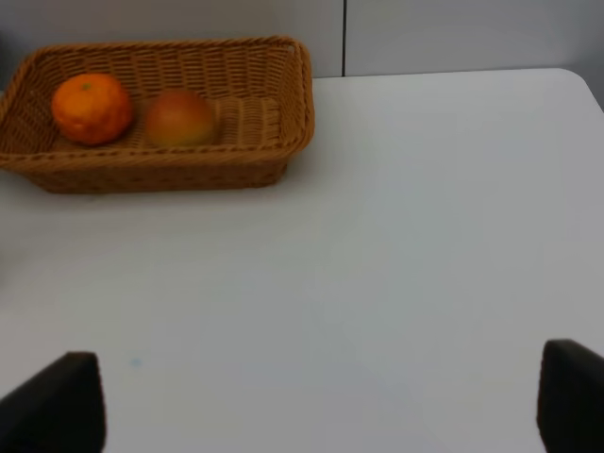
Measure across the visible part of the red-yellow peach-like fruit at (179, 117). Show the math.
True size ≈ 6.6 cm
Edges: (143, 121), (216, 114)
Size in the image = sqrt((216 - 143)^2 + (121 - 114)^2) = 73 px
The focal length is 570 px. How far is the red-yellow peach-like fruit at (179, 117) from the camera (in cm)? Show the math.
Depth = focal length * true size / size in the image = 570 * 6.6 / 73 = 51.5 cm
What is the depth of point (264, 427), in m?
0.372
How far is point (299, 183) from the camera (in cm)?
52.8
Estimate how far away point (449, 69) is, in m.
0.636
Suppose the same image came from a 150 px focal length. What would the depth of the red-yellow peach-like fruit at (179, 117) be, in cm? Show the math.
Depth = focal length * true size / size in the image = 150 * 6.6 / 73 = 13.6 cm
